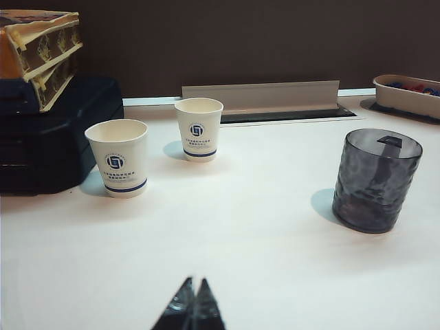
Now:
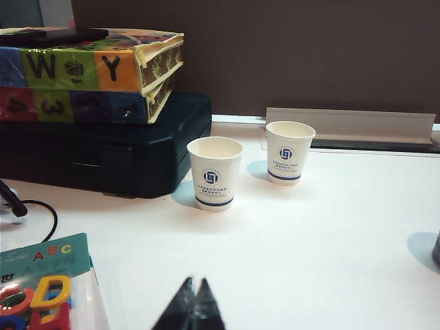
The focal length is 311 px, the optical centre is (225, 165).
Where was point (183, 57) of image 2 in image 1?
[81, 38]
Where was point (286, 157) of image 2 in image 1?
[197, 134]
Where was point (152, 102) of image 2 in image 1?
[43, 89]
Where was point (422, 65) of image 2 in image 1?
[322, 35]
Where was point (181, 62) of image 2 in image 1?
[79, 44]
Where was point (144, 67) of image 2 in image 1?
[23, 49]
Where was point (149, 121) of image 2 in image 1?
[42, 109]
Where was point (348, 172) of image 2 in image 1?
[262, 142]
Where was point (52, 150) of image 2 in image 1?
out of view
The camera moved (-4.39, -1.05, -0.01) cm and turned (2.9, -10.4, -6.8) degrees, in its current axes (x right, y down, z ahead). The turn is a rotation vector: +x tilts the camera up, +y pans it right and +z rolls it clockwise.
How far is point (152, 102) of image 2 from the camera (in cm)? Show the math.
Same point in image 1: (43, 89)
Lens distortion: small
Without the rotation = (43, 89) rotated by (-2.9, 10.4, 6.8) degrees = (122, 95)
Shift in x = 122 - 152 = -30 px
Pixels from centre = 122 - 225 = -103 px
Depth = (focal length * move right - pixels from centre * move ahead) / shift = (311 * (-4.39) - (-103) * (-0.01)) / (-30) = (-1365.29 - 1.03) / (-30) = -1366.32 / (-30) = 45.5 cm
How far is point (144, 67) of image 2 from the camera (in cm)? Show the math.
Same point in image 1: (23, 49)
Lens distortion: small
Without the rotation = (23, 49) rotated by (-2.9, 10.4, 6.8) degrees = (110, 58)
Shift in x = 110 - 144 = -34 px
Pixels from centre = 110 - 225 = -115 px
Depth = (focal length * move right - pixels from centre * move ahead) / shift = (311 * (-4.39) - (-115) * (-0.01)) / (-34) = (-1365.29 - 1.15) / (-34) = -1366.44 / (-34) = 40.2 cm
